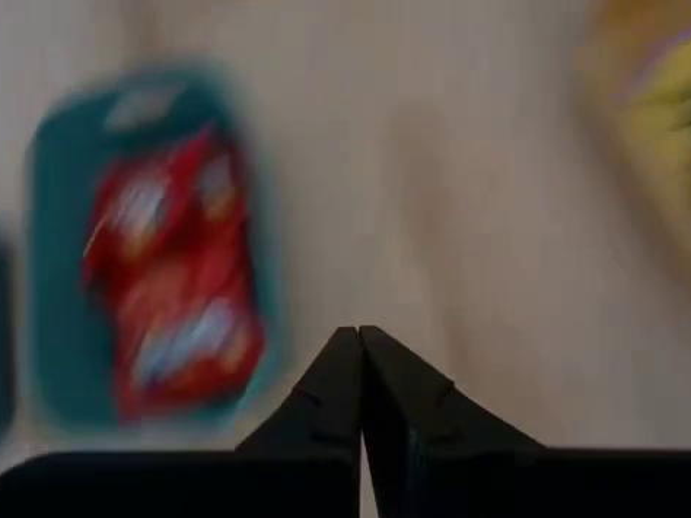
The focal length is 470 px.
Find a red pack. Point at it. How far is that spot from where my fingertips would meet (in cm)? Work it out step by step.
Where the fingertips would meet: at (351, 350), depth ≈ 11.0 cm
Red pack: at (166, 257), depth ≈ 20.3 cm
Forward = object depth - fingertip depth = 20.3 - 11.0 = 9.3 cm
Right of the fingertips ≈ -7.1 cm
Down from the fingertips ≈ -2.3 cm
Total distance = √(forward² + right² + down²) = √(9.3² + (-7.1)² + (-2.3)²) = 11.9 cm
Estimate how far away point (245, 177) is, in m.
0.214
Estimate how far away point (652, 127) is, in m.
0.193
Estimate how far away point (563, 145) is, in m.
0.203
